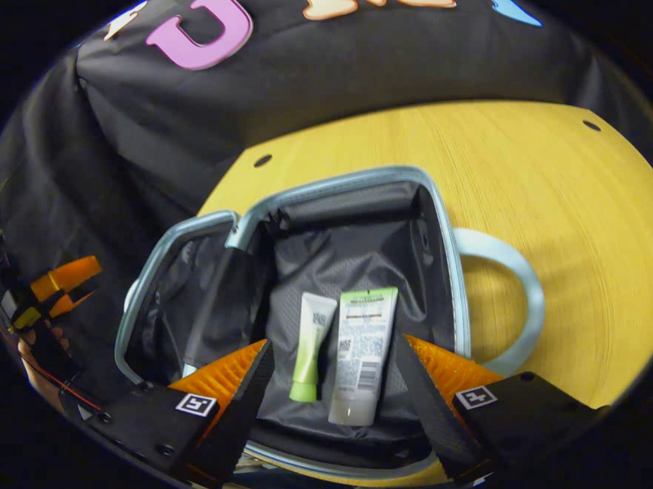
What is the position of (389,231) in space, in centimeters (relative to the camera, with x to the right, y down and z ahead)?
(6.8, -1.6, 24.8)

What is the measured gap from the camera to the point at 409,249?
0.227 m

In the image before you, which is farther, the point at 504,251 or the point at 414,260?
the point at 414,260

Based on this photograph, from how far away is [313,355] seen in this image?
0.622 ft

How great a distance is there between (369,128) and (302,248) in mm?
375

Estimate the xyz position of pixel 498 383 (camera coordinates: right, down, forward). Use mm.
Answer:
(71, 66, 62)

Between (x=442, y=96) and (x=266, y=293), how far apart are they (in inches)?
24.90

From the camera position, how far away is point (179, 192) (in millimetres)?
760

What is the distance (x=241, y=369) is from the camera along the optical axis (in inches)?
4.01

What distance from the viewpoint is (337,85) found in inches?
17.69

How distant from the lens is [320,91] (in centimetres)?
46.8

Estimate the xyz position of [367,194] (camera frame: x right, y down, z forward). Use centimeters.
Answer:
(4.2, -5.9, 23.6)

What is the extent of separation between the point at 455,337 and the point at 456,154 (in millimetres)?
329

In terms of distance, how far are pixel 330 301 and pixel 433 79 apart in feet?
1.978

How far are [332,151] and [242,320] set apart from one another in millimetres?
394

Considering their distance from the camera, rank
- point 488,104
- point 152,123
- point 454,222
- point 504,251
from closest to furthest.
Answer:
point 504,251
point 454,222
point 488,104
point 152,123

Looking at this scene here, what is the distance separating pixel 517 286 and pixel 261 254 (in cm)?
28.4

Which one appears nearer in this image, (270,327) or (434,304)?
(434,304)

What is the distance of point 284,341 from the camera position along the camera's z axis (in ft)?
0.730

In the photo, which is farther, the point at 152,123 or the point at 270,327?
the point at 152,123

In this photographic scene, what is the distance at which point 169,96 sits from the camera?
1.408ft

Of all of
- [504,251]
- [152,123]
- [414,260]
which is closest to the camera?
[504,251]

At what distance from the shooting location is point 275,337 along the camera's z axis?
0.230m
